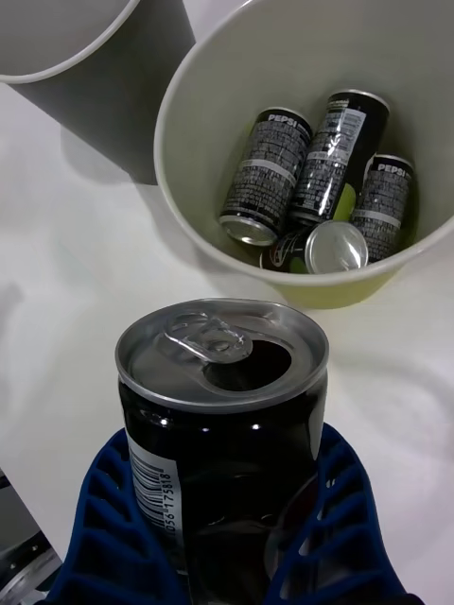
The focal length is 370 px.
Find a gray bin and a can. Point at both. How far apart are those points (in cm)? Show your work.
Gray bin: pixel (109, 77), depth ≈ 31.4 cm
Can: pixel (260, 194), depth ≈ 28.6 cm
Gap in the image plane ≈ 16.7 cm
Depth gap = 31.4 − 28.6 = 2.8 cm
Straight-line distance = √(gap in the image plane² + depth gap²) = √(16.7² + 2.8²) = 16.9 cm
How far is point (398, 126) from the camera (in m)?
0.310
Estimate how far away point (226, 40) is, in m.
0.258
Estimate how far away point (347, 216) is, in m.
0.296
